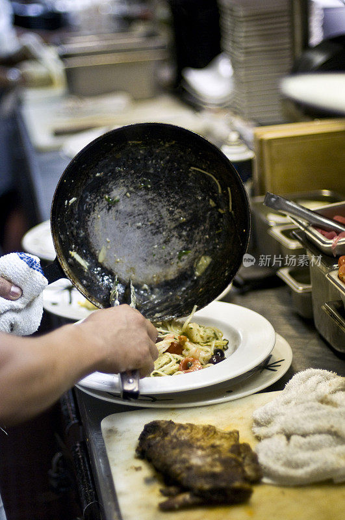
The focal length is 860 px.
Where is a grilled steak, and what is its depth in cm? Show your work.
Location: (199, 463)
Opposite edges: (140, 441), (255, 481)
Apparent span = sqrt((255 - 140)^2 + (481 - 441)^2) = 122 px
Actual span ≈ 14.2 cm
Distance from the camera = focal length * actual span / apparent span = 860 * 14.2 / 122 = 100.1 cm
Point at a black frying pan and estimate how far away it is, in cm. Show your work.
Location: (149, 220)
Opposite edges: (52, 216), (249, 222)
Apparent span = sqrt((249 - 52)^2 + (222 - 216)^2) = 197 px
Actual span ≈ 28.9 cm
Distance from the camera = focal length * actual span / apparent span = 860 * 28.9 / 197 = 126.2 cm
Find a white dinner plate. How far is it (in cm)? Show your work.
Location: (215, 392)
Opposite edges: (82, 390), (289, 365)
Apparent span = sqrt((289 - 82)^2 + (390 - 365)^2) = 209 px
Actual span ≈ 28.2 cm
Distance from the camera = focal length * actual span / apparent span = 860 * 28.2 / 209 = 116.0 cm
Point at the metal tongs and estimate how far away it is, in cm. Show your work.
Location: (134, 374)
Opposite edges: (117, 277), (131, 398)
Apparent span = sqrt((131 - 117)^2 + (398 - 277)^2) = 122 px
Actual span ≈ 14.9 cm
Distance from the camera = focal length * actual span / apparent span = 860 * 14.9 / 122 = 105.0 cm
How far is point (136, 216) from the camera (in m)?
1.272
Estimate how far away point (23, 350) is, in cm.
95.0
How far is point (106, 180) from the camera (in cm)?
124.8
